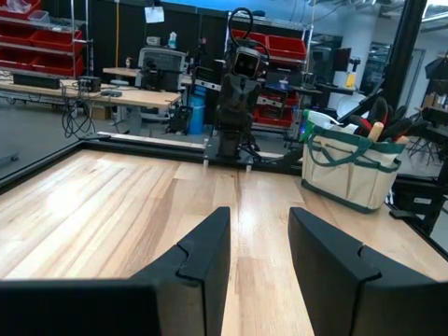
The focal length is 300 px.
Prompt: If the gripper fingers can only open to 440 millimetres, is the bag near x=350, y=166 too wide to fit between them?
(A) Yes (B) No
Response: B

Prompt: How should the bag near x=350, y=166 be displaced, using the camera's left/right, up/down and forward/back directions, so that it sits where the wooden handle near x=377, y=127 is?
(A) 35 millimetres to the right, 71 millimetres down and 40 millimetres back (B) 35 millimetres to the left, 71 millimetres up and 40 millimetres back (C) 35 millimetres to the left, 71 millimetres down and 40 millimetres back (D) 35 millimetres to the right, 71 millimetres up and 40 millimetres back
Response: D

